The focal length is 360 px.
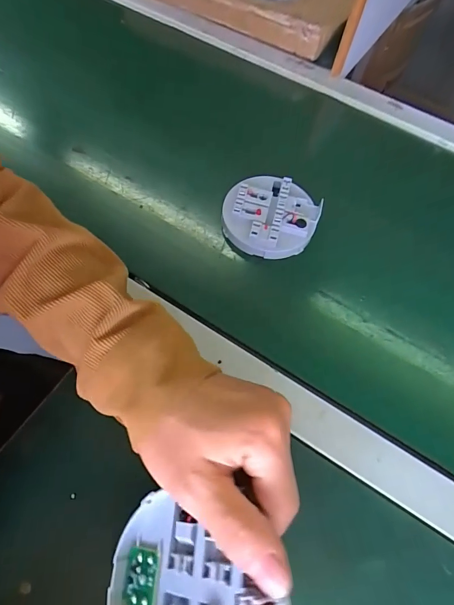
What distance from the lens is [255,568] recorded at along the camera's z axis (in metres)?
0.167

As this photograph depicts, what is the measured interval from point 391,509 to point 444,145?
0.466 m

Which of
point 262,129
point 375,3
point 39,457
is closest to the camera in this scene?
point 39,457

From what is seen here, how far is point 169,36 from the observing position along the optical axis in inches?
23.70

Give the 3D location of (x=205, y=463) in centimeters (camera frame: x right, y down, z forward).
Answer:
(-1.1, 8.4, 19.0)

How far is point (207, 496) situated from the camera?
0.594 ft

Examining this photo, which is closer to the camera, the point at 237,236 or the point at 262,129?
the point at 237,236

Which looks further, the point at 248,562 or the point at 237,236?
the point at 237,236

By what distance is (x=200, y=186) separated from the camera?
963mm

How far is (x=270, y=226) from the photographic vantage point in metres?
0.383

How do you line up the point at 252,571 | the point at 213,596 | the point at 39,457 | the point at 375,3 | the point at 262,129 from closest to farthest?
1. the point at 252,571
2. the point at 213,596
3. the point at 39,457
4. the point at 375,3
5. the point at 262,129

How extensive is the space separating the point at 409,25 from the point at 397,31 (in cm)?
3.9

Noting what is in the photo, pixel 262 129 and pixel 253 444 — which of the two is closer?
pixel 253 444

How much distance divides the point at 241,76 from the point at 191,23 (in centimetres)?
11.3

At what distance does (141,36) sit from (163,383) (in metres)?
0.692

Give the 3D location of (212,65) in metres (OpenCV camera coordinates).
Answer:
(-0.024, -0.403, 0.618)

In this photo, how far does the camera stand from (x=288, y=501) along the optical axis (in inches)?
7.67

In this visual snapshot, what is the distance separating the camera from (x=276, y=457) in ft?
0.630

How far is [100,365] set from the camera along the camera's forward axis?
0.719ft

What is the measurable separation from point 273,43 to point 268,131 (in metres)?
0.188

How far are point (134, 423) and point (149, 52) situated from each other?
72.0 centimetres

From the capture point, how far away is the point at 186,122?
79.2 centimetres

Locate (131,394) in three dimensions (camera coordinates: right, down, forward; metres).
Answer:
(-0.054, 0.052, 0.205)
